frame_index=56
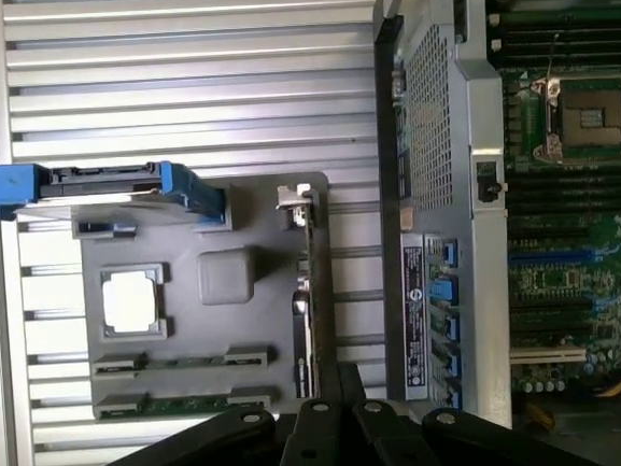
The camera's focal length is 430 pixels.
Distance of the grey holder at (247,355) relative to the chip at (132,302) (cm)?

10.6

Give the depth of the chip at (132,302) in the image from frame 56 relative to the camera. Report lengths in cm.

35.1

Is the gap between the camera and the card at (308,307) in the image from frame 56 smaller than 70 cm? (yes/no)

Yes

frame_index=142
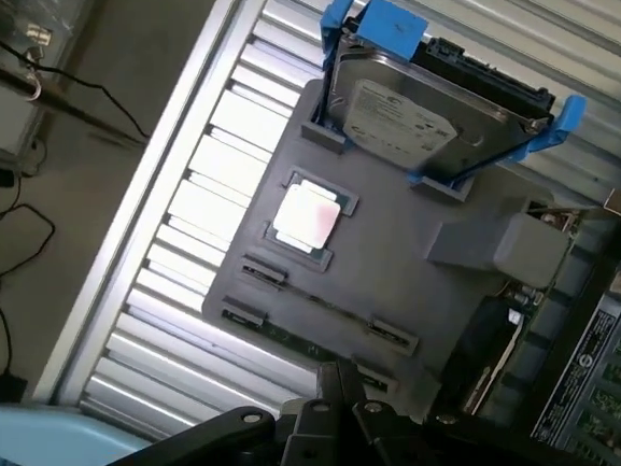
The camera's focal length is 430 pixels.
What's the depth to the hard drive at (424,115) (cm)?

22.1

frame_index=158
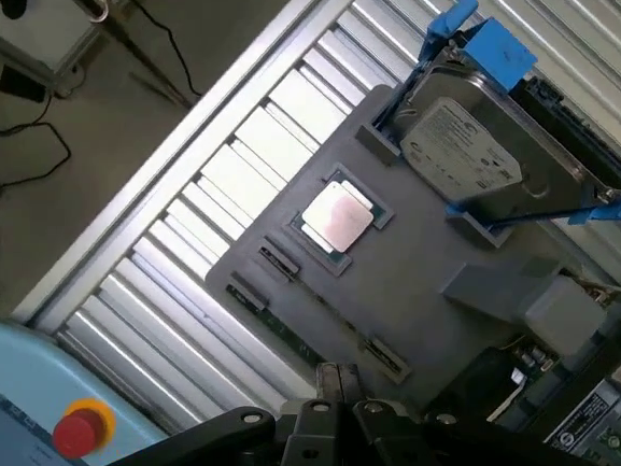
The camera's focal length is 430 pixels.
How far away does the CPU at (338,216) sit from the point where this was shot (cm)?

31.2

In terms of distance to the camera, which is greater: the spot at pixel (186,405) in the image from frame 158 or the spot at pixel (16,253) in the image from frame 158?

spot at pixel (16,253) in the image from frame 158

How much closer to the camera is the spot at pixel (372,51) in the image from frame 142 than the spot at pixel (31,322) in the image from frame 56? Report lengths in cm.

17.9

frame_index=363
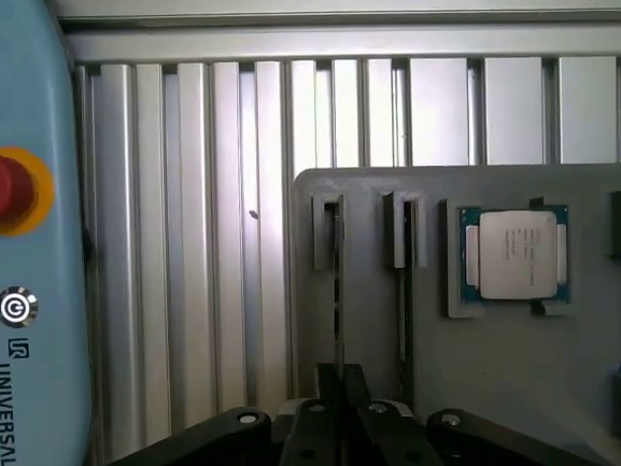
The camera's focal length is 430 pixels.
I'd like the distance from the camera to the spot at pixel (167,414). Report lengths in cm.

21.7

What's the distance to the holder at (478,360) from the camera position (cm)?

21.3

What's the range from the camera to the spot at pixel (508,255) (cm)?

20.1

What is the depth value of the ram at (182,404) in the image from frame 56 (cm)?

35.9

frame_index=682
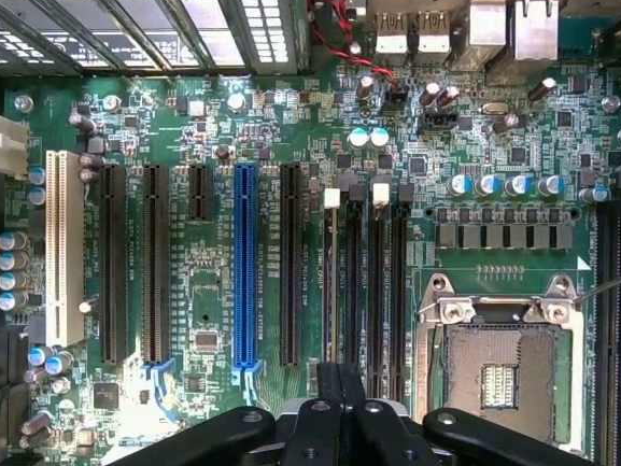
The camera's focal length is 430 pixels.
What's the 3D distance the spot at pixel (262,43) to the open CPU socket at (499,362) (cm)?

17.1

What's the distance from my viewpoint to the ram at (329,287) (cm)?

19.0

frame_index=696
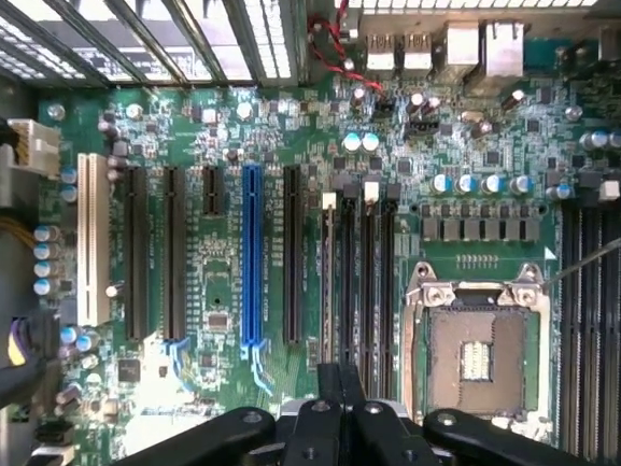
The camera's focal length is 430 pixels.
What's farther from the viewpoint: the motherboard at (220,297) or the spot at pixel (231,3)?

motherboard at (220,297)

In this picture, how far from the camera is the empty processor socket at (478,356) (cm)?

21.7

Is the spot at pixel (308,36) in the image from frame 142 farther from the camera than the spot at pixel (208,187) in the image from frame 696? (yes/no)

Yes

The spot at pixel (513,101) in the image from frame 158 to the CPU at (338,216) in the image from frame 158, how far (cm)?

15.4

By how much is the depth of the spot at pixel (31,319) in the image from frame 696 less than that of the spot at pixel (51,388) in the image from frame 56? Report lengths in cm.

17.1

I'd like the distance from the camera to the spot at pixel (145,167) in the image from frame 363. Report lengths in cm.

22.1

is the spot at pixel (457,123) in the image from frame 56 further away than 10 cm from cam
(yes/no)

Yes

